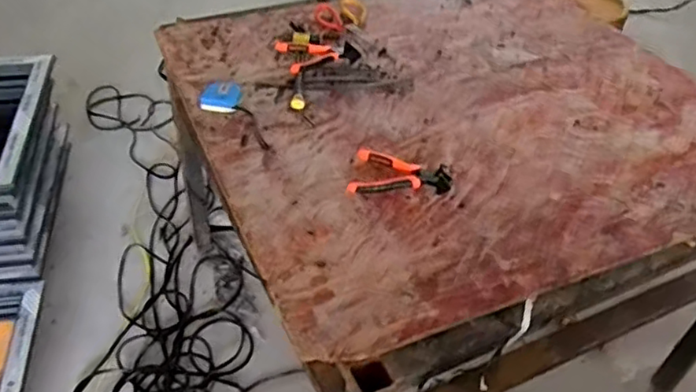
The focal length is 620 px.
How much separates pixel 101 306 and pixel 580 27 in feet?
4.738

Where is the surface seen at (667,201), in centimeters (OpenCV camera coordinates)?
(54.5, 1.0, 105.5)

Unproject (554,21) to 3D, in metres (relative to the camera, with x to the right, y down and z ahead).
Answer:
(0.497, -0.419, 1.486)

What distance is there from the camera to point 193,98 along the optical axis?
3.905 feet

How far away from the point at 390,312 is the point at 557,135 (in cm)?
53.4

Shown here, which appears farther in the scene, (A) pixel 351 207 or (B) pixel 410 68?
(B) pixel 410 68

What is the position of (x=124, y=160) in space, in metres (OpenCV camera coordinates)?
(-0.759, -0.119, 2.102)

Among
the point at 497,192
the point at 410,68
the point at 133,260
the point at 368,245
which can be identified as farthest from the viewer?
the point at 133,260

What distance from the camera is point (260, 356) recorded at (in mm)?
1629

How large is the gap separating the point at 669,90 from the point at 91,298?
5.047 ft

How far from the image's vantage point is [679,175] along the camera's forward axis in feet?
3.623

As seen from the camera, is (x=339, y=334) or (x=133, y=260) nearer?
(x=339, y=334)

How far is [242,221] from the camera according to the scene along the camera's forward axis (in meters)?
0.962

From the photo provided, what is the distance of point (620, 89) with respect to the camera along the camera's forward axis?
1284 mm

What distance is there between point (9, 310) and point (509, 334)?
4.132 ft

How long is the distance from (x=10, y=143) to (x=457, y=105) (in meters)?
1.012

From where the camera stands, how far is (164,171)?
6.755 ft

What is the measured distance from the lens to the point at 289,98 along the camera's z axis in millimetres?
1191

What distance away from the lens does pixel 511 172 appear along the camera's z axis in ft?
3.530

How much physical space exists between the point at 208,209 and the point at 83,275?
0.398 m

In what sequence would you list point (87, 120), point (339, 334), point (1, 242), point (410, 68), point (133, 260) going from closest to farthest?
point (339, 334) → point (410, 68) → point (1, 242) → point (133, 260) → point (87, 120)

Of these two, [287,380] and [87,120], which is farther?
[87,120]

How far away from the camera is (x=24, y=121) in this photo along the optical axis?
4.984ft
